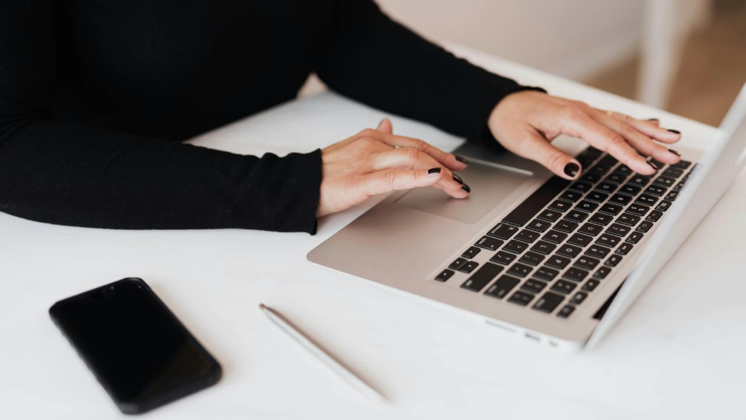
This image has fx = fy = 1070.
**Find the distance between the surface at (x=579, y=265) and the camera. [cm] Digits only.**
90.5

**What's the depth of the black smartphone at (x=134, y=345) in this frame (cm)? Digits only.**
84.0

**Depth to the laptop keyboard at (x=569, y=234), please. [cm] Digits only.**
95.9

